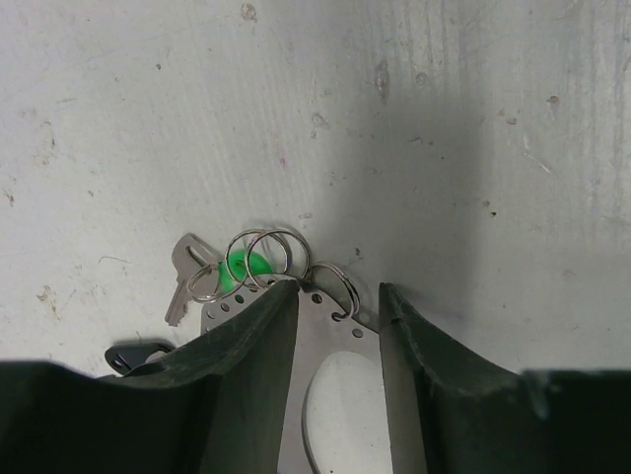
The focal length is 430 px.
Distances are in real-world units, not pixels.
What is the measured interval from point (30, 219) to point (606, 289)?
0.780 ft

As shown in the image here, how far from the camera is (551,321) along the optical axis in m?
0.13

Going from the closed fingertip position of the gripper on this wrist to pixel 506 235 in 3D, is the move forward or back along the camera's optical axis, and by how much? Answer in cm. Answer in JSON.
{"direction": "back", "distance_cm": 2.4}

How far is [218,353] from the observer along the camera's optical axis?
0.282 ft

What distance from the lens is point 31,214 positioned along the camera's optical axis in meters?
0.21

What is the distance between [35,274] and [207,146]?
13.7 cm

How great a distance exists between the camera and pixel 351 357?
169 millimetres

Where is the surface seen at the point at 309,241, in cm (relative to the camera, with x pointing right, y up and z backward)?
(-0.2, -0.2, -15.3)

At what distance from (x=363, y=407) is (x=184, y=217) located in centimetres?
10.7

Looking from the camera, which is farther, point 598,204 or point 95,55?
point 95,55

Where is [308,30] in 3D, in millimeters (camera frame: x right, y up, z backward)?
(-2, 59, -123)

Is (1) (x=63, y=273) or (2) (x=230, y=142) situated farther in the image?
(1) (x=63, y=273)

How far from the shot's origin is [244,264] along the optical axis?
0.17 metres

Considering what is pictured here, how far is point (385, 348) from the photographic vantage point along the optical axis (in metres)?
0.13

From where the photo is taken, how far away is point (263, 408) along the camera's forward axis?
9.7 centimetres

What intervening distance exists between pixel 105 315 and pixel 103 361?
0.120ft

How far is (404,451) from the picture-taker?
0.08 m

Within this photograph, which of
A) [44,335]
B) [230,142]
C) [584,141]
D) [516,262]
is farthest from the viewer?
[44,335]

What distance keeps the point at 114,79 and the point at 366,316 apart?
123 mm

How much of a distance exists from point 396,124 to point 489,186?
0.03m

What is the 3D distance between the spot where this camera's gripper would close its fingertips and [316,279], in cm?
1.3

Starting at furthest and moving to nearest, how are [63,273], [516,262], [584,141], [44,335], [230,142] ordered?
[44,335] > [63,273] > [230,142] > [516,262] > [584,141]

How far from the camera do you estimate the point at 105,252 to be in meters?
0.20

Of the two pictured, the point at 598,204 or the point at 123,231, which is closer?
the point at 598,204

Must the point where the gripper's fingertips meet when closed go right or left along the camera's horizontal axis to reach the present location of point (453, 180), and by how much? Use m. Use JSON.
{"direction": "right", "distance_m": 0.033}

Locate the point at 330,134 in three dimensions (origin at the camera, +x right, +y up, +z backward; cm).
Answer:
(0.5, 3.2, -13.3)

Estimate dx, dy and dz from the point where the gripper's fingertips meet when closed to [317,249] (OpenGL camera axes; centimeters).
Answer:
(-0.7, 1.4, -0.4)
